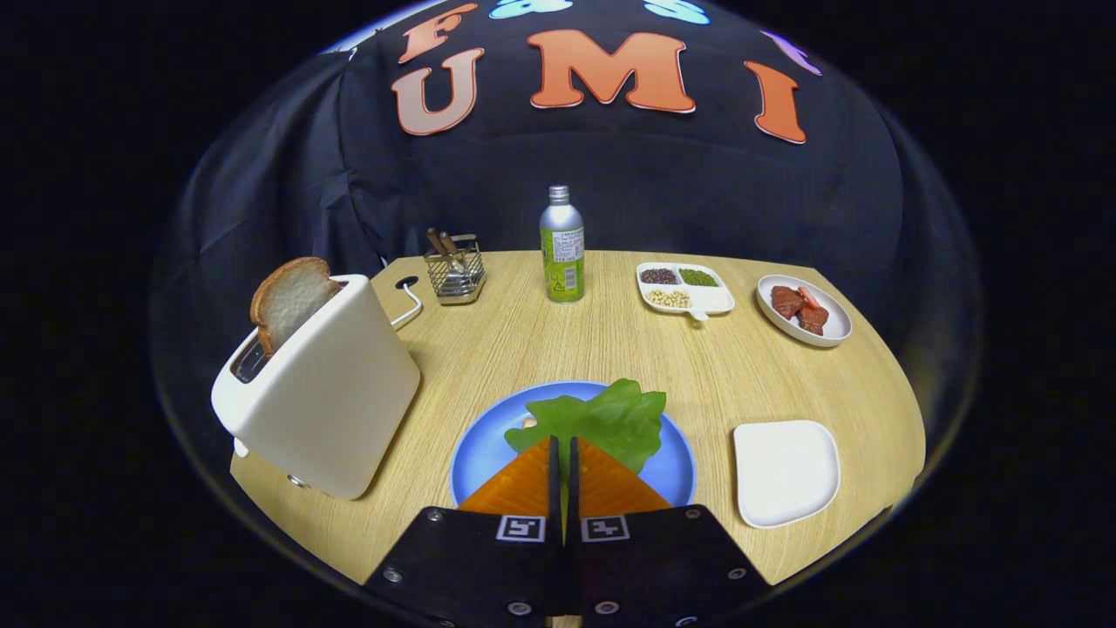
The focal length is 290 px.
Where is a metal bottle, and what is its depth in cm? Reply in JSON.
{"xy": [560, 223], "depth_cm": 36.8}
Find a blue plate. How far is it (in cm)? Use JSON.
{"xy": [482, 454], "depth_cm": 22.2}
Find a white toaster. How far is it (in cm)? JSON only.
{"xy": [338, 363], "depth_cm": 17.7}
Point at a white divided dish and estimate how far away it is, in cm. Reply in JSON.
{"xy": [711, 297], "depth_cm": 42.5}
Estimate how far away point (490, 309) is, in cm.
44.4
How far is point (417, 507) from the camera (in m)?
0.183
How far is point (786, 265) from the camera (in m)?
0.555
